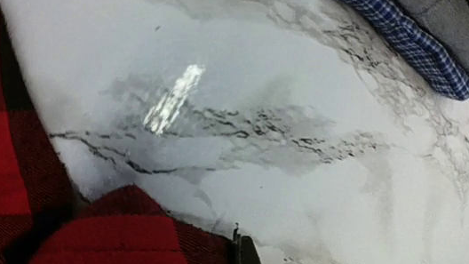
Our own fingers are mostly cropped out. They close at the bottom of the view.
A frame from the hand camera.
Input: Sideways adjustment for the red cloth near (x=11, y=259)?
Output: Left 2.6 inches
